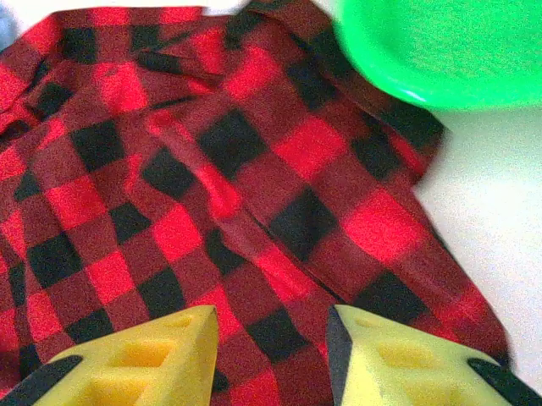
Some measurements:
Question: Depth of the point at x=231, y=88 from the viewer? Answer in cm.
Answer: 24.0 centimetres, roughly.

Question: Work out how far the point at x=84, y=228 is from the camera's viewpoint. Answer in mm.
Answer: It's roughly 310 millimetres from the lens.

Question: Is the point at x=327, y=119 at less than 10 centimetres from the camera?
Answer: Nope.

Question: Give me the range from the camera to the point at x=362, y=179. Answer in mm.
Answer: Maybe 221 millimetres.

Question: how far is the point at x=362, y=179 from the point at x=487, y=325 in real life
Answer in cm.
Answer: Just about 11.1 centimetres.

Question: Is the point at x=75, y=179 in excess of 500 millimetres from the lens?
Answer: Nope.

